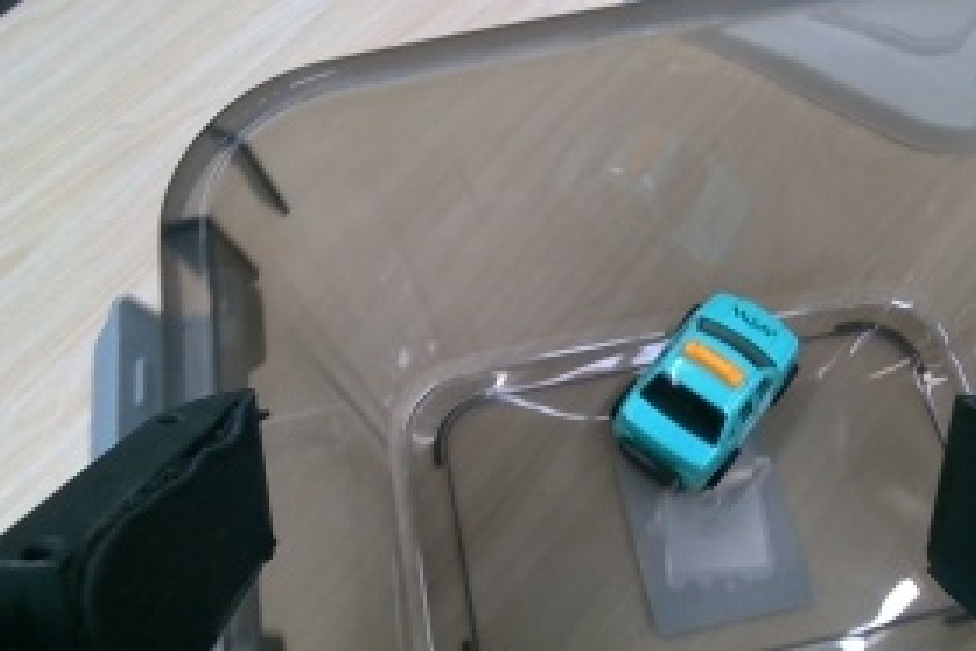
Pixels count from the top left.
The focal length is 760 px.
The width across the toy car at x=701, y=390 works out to 3.7 cm.
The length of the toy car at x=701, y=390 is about 6.3 cm.
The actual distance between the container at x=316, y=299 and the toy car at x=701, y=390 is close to 11.7 cm.
